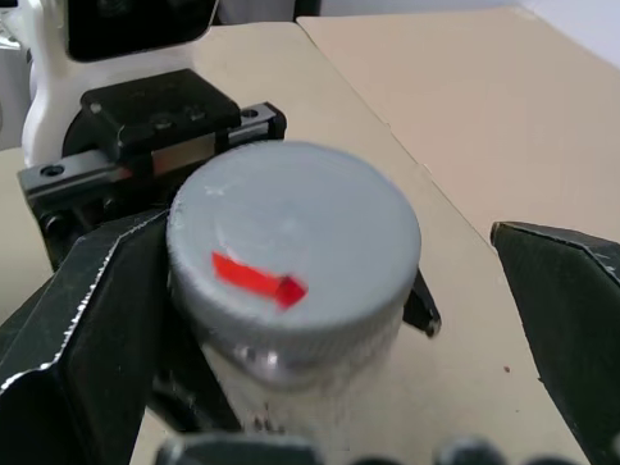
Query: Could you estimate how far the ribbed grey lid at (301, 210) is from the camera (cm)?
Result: Approx. 9.5 cm.
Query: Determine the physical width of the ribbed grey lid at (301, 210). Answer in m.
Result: Approx. 0.044 m.
